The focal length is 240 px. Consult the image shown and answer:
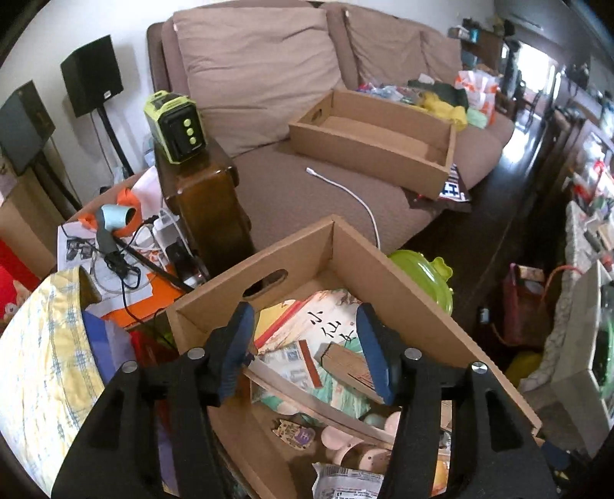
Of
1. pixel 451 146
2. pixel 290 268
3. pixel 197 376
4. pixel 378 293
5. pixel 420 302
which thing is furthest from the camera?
pixel 451 146

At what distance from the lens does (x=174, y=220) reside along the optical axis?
1.155 feet

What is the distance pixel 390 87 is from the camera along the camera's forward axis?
1.950 feet

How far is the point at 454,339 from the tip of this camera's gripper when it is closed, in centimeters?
16.9

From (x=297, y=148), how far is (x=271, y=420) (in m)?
0.55

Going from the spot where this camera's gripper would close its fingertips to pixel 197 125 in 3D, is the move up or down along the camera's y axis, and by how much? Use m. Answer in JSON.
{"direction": "up", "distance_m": 0.192}

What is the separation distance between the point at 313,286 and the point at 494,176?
1.63m

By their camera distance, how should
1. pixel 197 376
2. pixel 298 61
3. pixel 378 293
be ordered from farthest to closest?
pixel 298 61 → pixel 378 293 → pixel 197 376

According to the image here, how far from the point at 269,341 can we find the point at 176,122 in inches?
12.23

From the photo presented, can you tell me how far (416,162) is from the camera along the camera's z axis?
1.319ft

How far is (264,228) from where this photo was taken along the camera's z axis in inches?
16.48

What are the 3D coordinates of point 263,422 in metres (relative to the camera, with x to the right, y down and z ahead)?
(-0.052, 0.216, 0.230)

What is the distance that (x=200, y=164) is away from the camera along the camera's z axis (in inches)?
10.21

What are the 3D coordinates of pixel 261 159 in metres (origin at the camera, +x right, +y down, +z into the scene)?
(-0.107, -0.218, 0.552)

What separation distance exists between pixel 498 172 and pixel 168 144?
6.256 feet

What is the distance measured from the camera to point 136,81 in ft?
1.72

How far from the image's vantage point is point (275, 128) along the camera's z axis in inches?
22.69

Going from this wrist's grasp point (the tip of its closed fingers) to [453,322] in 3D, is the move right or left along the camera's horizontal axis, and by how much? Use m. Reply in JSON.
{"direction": "right", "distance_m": 0.149}

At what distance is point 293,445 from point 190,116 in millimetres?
421

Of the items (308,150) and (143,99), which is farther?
(143,99)

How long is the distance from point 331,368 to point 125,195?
0.59 metres

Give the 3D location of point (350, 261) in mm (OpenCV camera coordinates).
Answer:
(59, 18, 302)

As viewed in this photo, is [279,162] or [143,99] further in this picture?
[143,99]

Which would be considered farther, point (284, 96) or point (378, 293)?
point (284, 96)

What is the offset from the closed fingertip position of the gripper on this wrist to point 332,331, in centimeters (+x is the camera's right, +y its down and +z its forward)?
(3.8, 7.8, 17.5)

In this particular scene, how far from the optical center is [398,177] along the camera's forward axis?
45.6 cm

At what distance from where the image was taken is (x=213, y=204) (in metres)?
0.26
